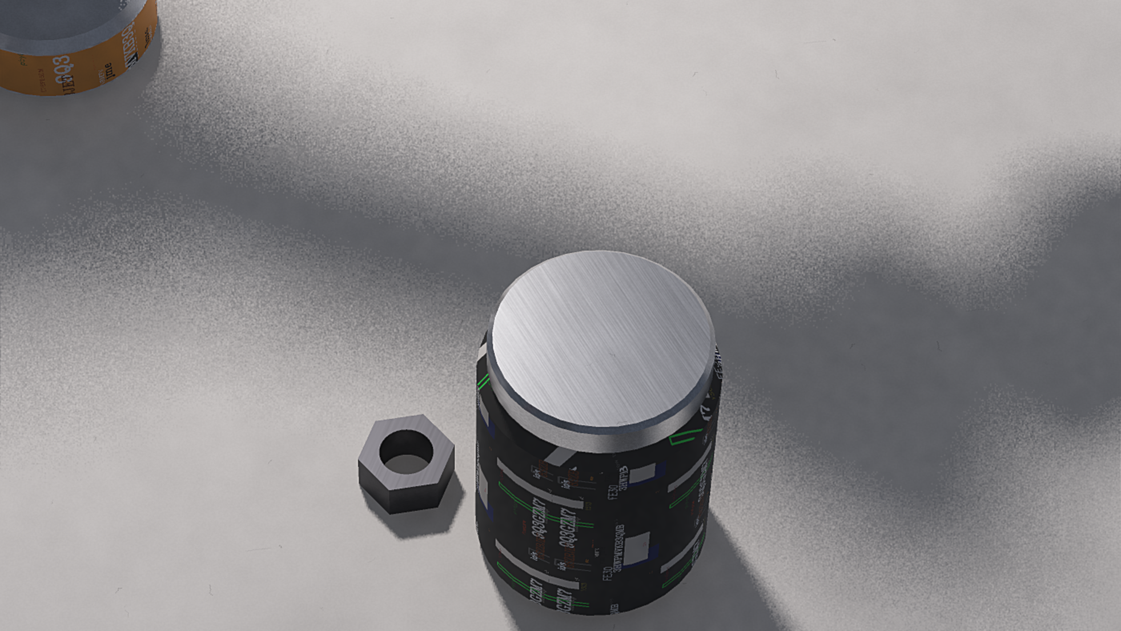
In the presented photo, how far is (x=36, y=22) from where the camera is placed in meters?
1.40

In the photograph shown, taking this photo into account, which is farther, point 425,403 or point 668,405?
point 425,403

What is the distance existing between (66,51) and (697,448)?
343 millimetres

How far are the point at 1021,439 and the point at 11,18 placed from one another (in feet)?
1.44

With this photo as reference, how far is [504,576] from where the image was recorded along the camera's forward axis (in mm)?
1279

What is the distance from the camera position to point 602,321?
1.21m

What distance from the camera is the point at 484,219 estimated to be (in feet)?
4.57

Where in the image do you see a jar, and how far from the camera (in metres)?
(596,432), 1.186 metres

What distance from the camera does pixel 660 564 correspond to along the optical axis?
126.0cm

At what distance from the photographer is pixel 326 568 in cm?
129.1

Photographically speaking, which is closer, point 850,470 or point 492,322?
point 492,322

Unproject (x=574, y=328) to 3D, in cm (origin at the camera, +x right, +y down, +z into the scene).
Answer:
(0.5, 0.5, 121.1)

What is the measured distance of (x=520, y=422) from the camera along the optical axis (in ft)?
3.94

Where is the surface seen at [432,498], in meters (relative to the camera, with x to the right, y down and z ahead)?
(-0.048, 0.069, 1.302)

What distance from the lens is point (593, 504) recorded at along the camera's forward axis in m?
1.22

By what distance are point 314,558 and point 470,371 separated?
4.11 inches

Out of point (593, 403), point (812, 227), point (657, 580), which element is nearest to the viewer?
point (593, 403)

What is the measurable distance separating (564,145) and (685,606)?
0.740ft
